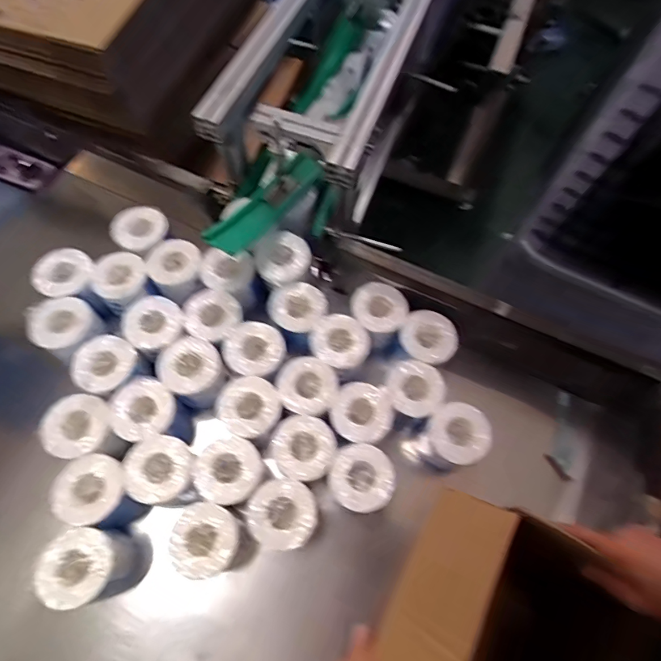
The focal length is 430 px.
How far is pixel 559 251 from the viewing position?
1060mm

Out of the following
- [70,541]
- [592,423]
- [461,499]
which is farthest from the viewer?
[592,423]

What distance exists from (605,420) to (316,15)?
3.721ft

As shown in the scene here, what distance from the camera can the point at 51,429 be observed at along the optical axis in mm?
658

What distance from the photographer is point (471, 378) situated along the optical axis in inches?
39.99

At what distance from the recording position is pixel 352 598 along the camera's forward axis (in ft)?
2.318

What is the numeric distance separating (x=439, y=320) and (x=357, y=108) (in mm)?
409

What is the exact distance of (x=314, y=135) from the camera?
70.1 cm

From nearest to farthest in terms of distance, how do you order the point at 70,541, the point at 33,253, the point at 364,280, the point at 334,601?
the point at 70,541 → the point at 334,601 → the point at 364,280 → the point at 33,253

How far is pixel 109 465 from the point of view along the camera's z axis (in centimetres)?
64.3

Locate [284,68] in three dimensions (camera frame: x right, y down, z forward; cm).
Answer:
(-13.3, -75.3, 125.0)

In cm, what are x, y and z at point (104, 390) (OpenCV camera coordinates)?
(-36.3, 9.6, 69.6)

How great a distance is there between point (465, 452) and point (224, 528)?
382mm

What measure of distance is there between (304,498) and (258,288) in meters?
0.391

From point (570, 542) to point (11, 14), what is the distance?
3.734 feet

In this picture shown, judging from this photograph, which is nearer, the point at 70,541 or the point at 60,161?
the point at 70,541

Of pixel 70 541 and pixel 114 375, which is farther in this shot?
pixel 114 375

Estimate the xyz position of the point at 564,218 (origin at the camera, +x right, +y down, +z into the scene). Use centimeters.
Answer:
(52.5, -25.1, 97.5)

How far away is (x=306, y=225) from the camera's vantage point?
2.751 ft

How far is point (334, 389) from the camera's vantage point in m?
0.713

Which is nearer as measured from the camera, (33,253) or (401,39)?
(401,39)

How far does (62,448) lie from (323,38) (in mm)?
1137

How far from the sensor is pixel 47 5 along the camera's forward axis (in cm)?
75.6
